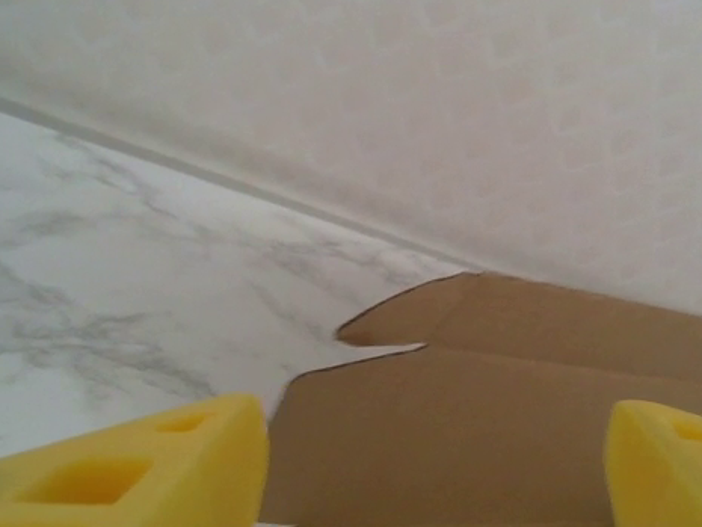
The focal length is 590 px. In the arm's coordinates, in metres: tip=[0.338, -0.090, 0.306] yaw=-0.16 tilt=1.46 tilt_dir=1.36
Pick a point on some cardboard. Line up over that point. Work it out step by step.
Cardboard: pixel (437, 476)
Going straight down, the gripper lands: below the picture
Error right in the picture ≈ 0.095 m
Error up in the picture ≈ 0.120 m
Picture right, in the arm's axes = (cos(yaw), sin(yaw)) = (cos(-0.16), sin(-0.16)) = (0.987, -0.159)
Picture up, in the arm's axes = (-sin(yaw), cos(yaw)) = (0.159, 0.987)
Move = error right × picture right + error up × picture up = 0.095 × (0.987, -0.159) + 0.120 × (0.159, 0.987) = (0.113, 0.103) m
Target = tip + move = (0.338, -0.090) + (0.113, 0.103) = (0.451, 0.013) m
Length of the move = √(0.113² + 0.103²) = 0.153 m
Lined up to begin with (within 0.02 m)? 0.153 ≥ 0.02, so no
